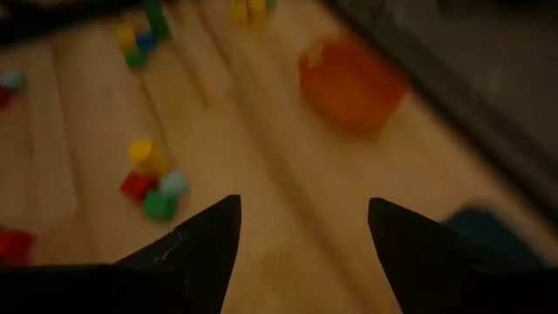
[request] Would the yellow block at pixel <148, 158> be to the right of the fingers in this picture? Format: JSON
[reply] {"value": false}
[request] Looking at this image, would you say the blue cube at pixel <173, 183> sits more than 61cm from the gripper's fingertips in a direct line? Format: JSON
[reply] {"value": false}
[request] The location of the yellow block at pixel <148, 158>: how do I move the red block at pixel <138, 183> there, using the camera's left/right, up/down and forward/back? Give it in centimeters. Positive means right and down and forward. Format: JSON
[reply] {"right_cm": 1.9, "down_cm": -3.2, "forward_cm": -1.1}
